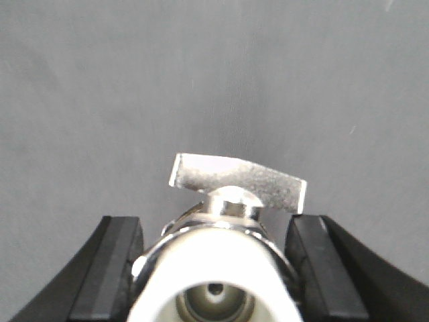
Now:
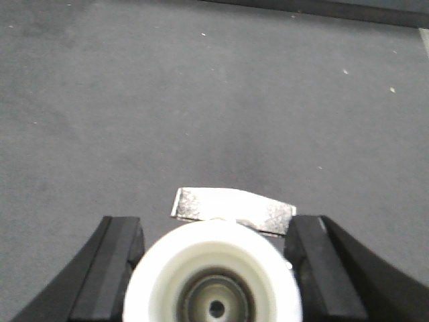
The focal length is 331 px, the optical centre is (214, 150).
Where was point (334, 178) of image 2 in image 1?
[366, 142]
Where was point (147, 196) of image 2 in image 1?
[145, 162]
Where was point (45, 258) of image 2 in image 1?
[30, 234]
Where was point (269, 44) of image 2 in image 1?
out of view
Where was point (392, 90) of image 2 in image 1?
out of view
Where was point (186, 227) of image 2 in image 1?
moved
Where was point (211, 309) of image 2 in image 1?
moved
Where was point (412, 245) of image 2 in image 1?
out of view
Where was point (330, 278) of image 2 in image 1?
on the gripper
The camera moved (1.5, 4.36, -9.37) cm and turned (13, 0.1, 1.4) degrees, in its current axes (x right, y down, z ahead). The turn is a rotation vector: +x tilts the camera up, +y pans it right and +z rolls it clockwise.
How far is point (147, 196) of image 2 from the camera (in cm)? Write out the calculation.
In image 1: (145, 162)
Lens distortion: small
With the camera's turn undone = (145, 162) rotated by (-13, -0.1, -1.4) degrees = (143, 241)
Shift in y = 241 - 196 = 45 px
Pixels from centre = 241 - 150 = 91 px
Depth = (focal length * move down - pixels from centre * move ahead) / shift = (331 * 4.36 - 91 * (-9.37)) / 45 = (1443.16 - (-852.67)) / 45 = 2295.83 / 45 = 51.0 cm
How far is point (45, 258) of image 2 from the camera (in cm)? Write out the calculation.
In image 1: (30, 234)
Lens distortion: small
With the camera's turn undone = (30, 234) rotated by (-13, -0.1, -1.4) degrees = (16, 326)
Shift in y = 326 - 258 = 68 px
Pixels from centre = 326 - 150 = 176 px
Depth = (focal length * move down - pixels from centre * move ahead) / shift = (331 * 4.36 - 176 * (-9.37)) / 68 = (1443.16 - (-1649.12)) / 68 = 3092.28 / 68 = 45.5 cm
